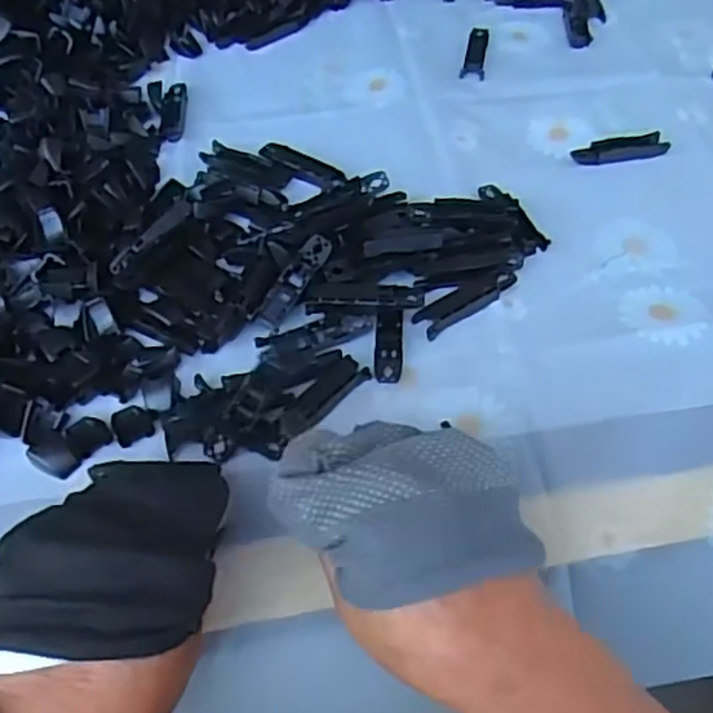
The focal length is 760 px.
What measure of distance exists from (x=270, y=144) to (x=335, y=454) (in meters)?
0.291

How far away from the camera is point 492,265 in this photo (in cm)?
44.2

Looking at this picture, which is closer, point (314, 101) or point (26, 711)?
point (26, 711)

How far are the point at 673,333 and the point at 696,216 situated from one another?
108mm

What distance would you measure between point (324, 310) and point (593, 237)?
0.178m

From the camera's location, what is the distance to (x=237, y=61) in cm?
59.3

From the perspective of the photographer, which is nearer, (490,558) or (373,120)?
(490,558)

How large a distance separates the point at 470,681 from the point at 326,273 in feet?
0.779

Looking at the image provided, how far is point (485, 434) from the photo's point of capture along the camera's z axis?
387 millimetres

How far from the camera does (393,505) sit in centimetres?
28.9

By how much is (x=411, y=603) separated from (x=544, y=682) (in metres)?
0.053

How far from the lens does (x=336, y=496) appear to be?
292 mm

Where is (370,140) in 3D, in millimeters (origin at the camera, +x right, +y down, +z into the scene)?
(9, -151, 533)

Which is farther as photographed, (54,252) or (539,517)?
(54,252)

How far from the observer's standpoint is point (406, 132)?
1.750ft

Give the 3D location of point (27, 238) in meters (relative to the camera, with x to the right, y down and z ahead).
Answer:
(-0.194, -0.070, 0.450)

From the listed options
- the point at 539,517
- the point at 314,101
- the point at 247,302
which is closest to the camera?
the point at 539,517

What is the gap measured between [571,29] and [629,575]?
1.481 feet

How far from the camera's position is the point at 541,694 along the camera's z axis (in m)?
0.266

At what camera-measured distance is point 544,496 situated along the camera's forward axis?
36.8cm

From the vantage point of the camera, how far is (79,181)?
18.82 inches

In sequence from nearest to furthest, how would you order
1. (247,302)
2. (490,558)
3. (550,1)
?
(490,558) → (247,302) → (550,1)

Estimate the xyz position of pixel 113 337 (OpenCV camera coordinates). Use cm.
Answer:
(-13.5, -1.0, 42.4)
